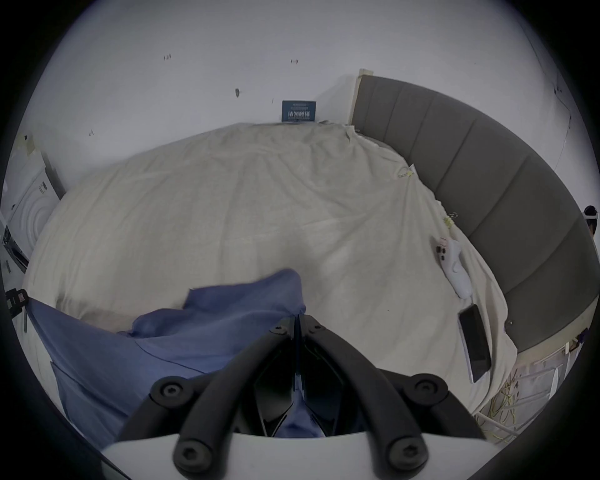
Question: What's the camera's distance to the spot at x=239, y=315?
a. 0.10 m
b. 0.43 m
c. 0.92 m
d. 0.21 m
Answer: d

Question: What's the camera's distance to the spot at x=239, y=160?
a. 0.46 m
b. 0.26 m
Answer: a

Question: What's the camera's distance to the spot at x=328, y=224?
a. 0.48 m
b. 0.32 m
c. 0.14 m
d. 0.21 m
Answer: b

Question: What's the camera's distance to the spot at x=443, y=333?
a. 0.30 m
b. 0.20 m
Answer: b

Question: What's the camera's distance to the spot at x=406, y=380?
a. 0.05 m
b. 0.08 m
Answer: a

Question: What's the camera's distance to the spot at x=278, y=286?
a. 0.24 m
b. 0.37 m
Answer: a

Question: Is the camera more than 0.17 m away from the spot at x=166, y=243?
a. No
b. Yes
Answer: b

